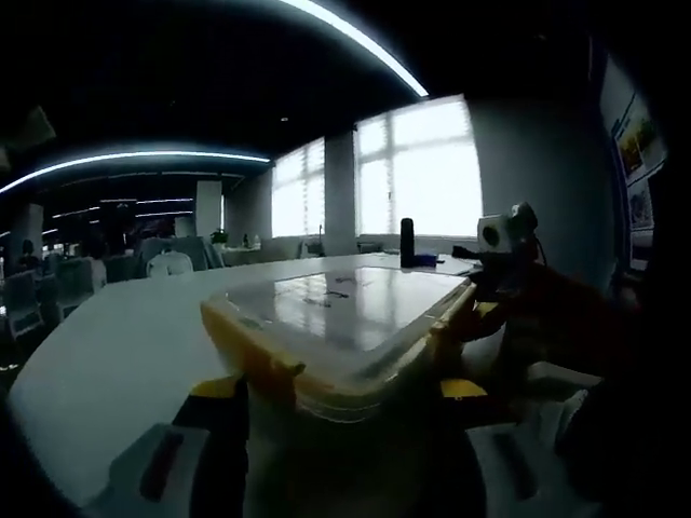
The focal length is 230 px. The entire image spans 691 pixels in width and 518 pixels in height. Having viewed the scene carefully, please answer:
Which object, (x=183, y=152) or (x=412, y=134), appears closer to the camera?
(x=412, y=134)

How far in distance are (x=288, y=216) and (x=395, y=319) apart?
4.40 metres

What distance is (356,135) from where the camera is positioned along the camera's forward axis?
2.93 metres

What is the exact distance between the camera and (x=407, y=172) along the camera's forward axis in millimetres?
2516

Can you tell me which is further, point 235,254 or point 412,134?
point 235,254

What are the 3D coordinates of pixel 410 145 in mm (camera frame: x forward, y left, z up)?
(2401, -849, 1586)

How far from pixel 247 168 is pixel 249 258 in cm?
290.7

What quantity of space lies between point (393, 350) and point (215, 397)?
0.262 feet

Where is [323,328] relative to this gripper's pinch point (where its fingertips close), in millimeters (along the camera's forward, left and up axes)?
(-15, 6, 24)

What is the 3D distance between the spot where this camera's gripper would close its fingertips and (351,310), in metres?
0.03

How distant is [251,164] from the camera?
461.7cm

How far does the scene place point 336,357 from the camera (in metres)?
0.08

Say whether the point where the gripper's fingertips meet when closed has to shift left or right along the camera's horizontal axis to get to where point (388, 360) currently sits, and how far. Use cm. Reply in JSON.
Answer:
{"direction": "right", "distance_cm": 2.0}

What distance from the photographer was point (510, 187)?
1.70 meters

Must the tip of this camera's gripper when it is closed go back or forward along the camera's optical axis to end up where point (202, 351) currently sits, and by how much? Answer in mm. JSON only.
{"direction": "forward", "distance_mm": 110}

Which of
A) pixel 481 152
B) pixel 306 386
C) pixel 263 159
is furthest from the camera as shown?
pixel 263 159

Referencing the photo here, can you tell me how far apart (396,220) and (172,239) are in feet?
7.91

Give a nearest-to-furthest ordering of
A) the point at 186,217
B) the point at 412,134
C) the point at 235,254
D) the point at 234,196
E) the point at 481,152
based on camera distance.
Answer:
the point at 481,152 → the point at 412,134 → the point at 235,254 → the point at 186,217 → the point at 234,196

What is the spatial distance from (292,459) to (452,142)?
280.8 cm

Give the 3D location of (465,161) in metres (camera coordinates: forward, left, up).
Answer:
(1.985, -1.339, 1.217)

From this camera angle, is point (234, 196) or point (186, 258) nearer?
point (186, 258)

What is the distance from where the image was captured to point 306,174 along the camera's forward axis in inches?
149.17

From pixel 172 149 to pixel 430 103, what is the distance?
4055mm

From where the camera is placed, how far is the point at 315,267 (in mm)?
1026

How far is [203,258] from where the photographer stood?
116.4 cm

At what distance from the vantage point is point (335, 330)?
10.7 cm

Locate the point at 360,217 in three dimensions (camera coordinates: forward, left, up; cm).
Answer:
(312.2, -25.4, 79.0)
